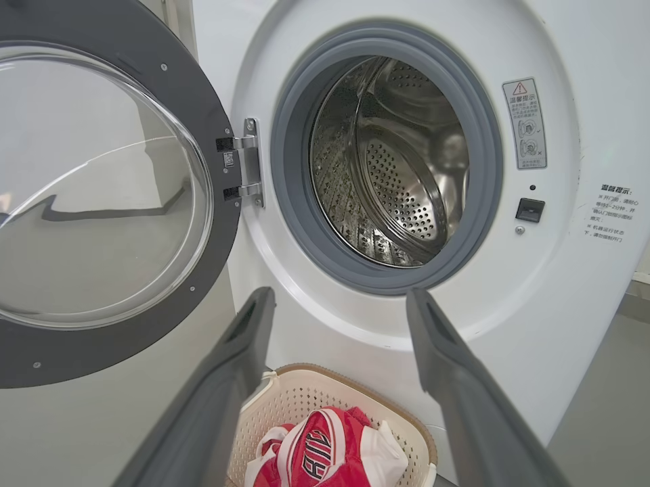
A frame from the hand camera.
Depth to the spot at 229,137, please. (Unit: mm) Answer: 512 mm.
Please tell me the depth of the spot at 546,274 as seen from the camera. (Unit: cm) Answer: I'd estimate 32.0 cm.
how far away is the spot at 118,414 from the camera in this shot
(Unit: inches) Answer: Its depth is about 25.3 in.
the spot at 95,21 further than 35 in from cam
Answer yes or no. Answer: No
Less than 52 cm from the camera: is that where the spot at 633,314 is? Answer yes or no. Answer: No
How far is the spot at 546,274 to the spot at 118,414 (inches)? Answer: About 30.7 in apart.
